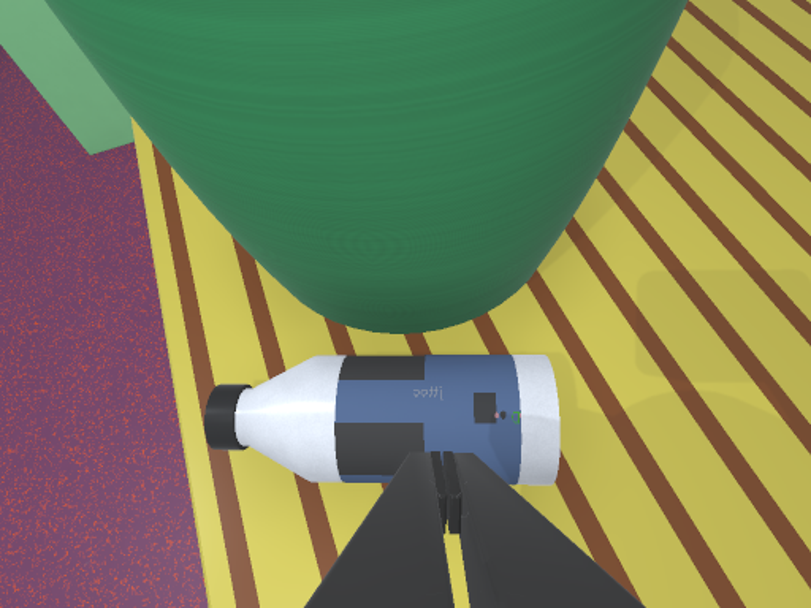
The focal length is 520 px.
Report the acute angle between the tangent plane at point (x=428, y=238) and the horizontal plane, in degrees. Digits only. 83
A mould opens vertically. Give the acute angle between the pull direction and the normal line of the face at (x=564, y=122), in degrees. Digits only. 87
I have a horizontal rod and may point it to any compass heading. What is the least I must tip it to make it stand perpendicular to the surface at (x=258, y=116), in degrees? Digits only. 3
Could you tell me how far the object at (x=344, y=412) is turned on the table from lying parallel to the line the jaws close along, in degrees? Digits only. 1
